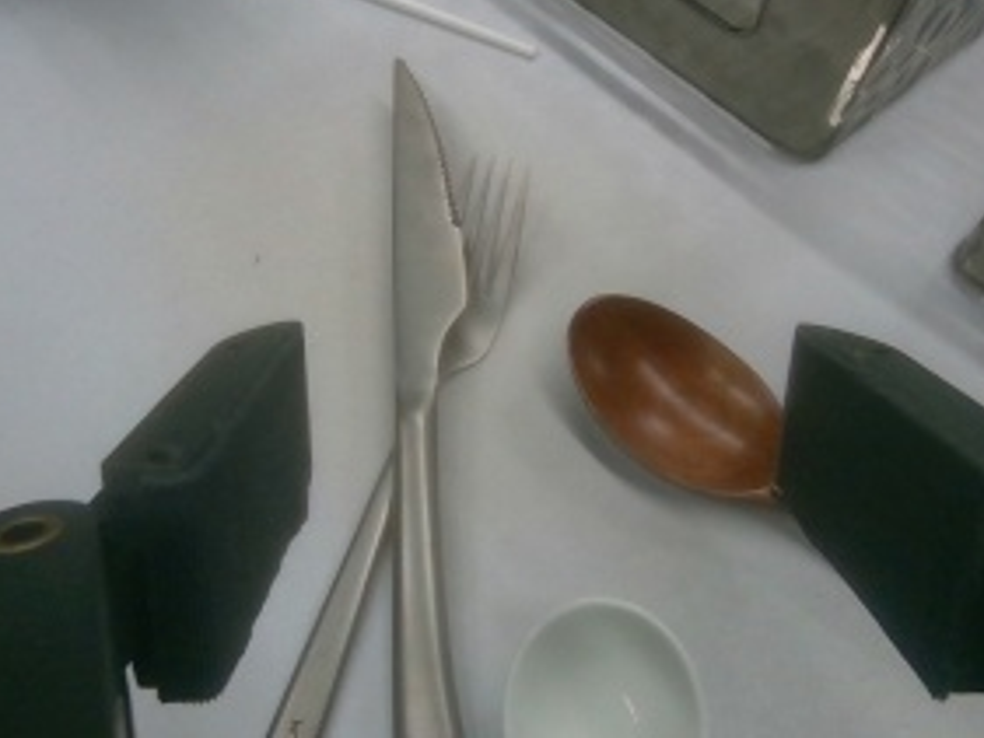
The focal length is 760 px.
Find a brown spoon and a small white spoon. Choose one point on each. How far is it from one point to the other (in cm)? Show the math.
Brown spoon: at (670, 389), depth ≈ 19.2 cm
Small white spoon: at (607, 673), depth ≈ 16.4 cm
Difference across the image ≈ 6.2 cm
Depth difference = 19.2 - 16.4 = 2.8 cm
Straight-line distance = sqrt(difference across the image^2 + depth difference^2) = sqrt(6.2^2 + 2.8^2) = 6.8 cm
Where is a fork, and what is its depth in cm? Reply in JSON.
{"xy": [481, 271], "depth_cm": 22.9}
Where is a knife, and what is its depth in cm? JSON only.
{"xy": [425, 320], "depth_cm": 20.8}
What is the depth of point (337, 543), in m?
0.194
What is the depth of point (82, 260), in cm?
23.9
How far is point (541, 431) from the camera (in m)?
0.208
